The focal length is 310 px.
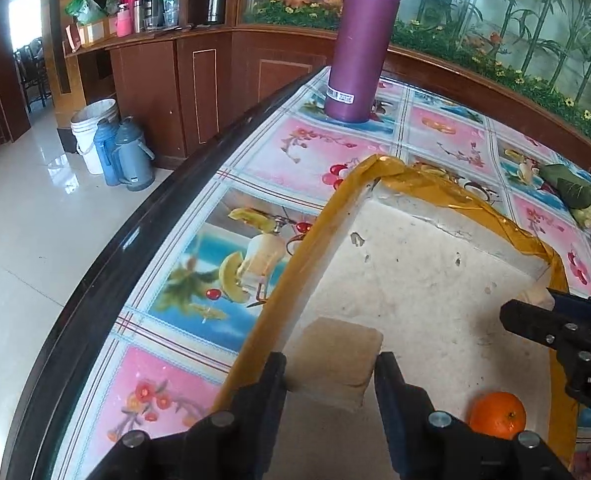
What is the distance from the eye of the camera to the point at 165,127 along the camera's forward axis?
131.7 cm

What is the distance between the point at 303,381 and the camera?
0.099 m

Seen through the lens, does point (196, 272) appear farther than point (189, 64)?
No

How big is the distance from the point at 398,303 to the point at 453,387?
2.63 inches

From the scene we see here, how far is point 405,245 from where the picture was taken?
8.73 inches

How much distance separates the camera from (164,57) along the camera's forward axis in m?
1.053

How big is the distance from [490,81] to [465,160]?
36.80 inches

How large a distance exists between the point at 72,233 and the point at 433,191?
5.150 ft

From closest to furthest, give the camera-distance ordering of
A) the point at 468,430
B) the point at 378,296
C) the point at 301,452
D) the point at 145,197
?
the point at 468,430 < the point at 301,452 < the point at 378,296 < the point at 145,197

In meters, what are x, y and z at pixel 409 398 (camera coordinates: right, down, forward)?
(0.033, 0.046, 0.076)

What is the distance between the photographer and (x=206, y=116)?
1.325 meters

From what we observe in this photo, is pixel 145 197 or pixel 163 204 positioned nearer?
pixel 163 204

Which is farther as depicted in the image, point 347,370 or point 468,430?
point 347,370

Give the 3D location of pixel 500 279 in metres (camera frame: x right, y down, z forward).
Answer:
(0.168, 0.028, 0.208)

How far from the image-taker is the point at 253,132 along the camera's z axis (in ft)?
1.014

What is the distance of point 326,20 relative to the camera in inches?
38.78

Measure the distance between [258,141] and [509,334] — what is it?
28.7cm

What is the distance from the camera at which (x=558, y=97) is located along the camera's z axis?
83.3cm

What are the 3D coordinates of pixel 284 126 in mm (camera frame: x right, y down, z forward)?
(-15, -130, 333)

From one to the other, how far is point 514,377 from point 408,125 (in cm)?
34.9

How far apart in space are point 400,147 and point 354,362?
0.299 m

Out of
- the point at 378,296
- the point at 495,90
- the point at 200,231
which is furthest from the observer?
the point at 495,90

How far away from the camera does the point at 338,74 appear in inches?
13.09
